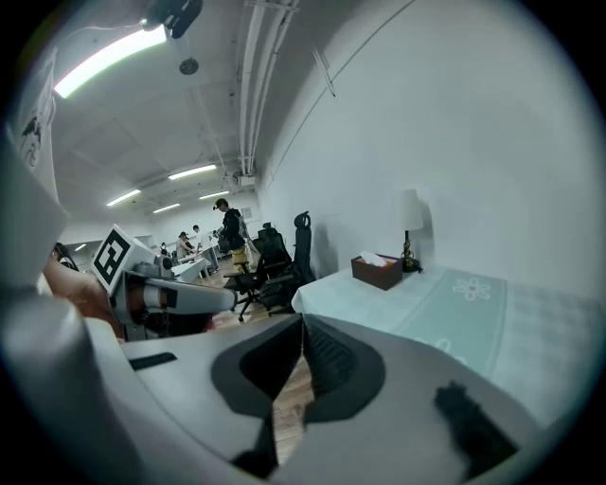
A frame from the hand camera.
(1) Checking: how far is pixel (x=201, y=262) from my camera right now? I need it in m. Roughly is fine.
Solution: 2.41 meters
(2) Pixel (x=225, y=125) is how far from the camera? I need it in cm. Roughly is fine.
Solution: 227 centimeters
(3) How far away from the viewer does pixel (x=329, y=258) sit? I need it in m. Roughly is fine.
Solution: 1.60 meters
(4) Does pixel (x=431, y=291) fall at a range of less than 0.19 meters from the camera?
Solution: no
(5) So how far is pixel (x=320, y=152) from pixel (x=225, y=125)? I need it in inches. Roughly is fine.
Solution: 102 inches
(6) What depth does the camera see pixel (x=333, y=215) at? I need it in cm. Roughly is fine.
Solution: 131 centimeters
